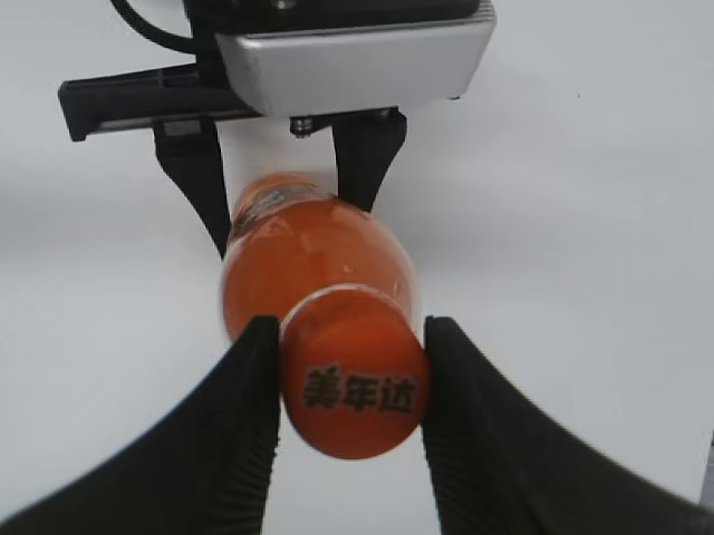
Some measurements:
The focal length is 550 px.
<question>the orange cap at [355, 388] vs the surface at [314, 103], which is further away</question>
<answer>The surface at [314, 103]</answer>
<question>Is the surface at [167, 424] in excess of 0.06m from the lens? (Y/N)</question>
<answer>Y</answer>
